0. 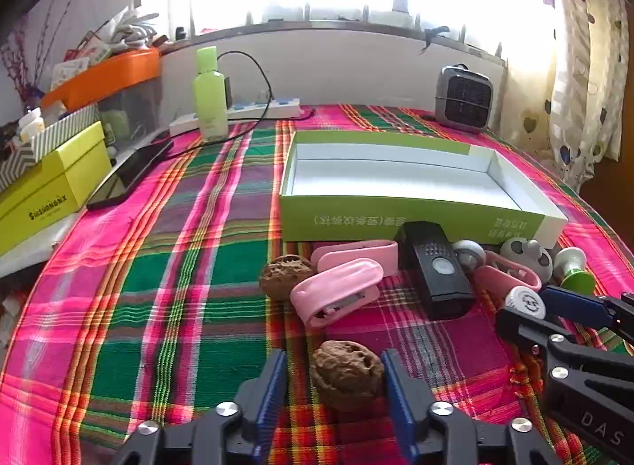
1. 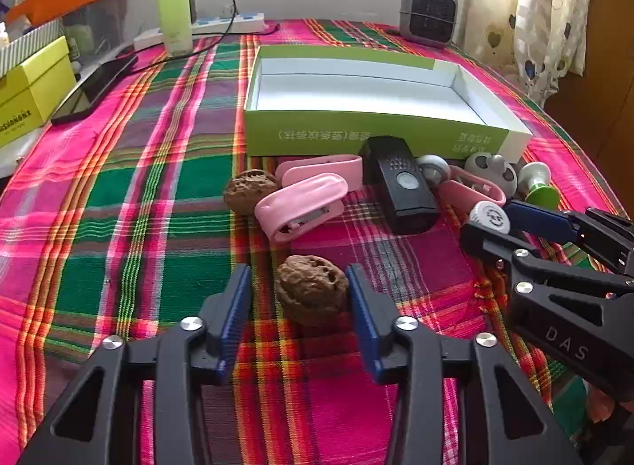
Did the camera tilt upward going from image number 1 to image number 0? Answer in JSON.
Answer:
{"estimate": "yes"}
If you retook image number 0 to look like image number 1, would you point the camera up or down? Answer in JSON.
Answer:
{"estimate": "down"}
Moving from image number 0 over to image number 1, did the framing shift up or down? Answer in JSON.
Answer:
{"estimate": "down"}
